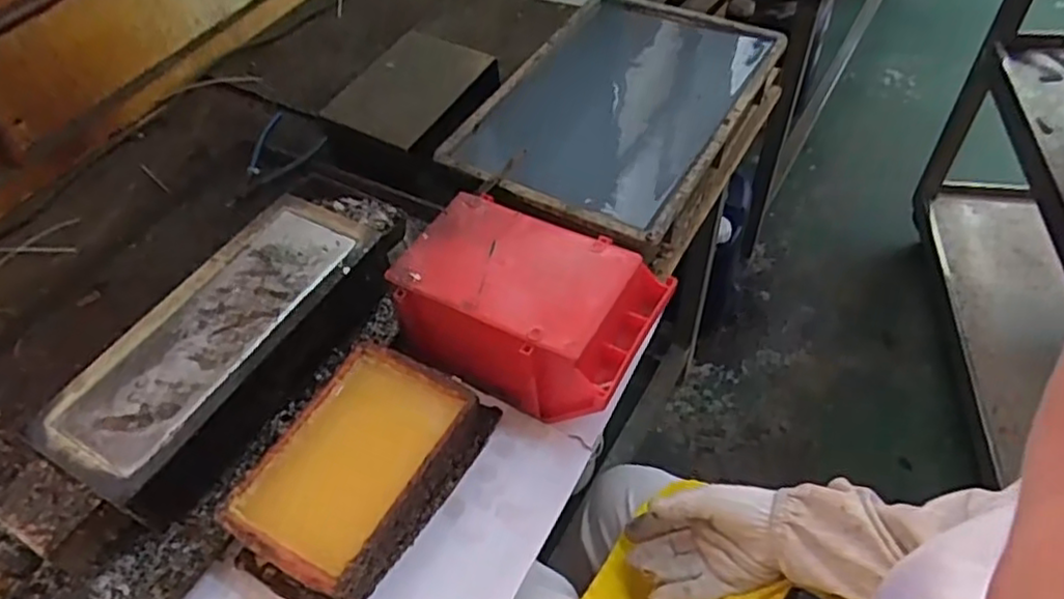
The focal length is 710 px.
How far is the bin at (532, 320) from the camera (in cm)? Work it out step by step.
Opposite edges: (408, 248), (629, 368)
Real size ≈ 24.2 cm
Apparent size = √((629 − 408)² + (368 − 248)²) = 251 px
Depth = focal length × real size / apparent size = 710 × 24.2 / 251 = 68.5 cm
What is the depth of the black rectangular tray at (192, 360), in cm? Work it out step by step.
Opposite edges: (116, 505), (399, 224)
Real size ≈ 40.1 cm
Apparent size = √((399 − 116)² + (505 − 224)²) = 399 px
Depth = focal length × real size / apparent size = 710 × 40.1 / 399 = 71.4 cm
